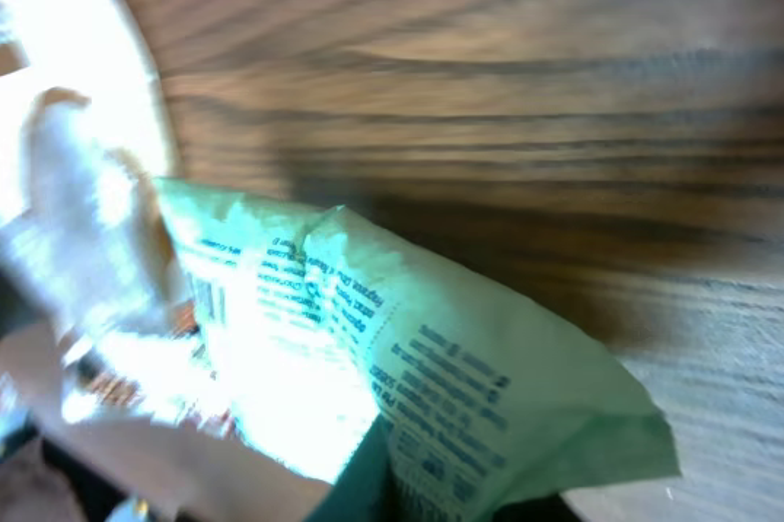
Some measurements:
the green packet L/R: right
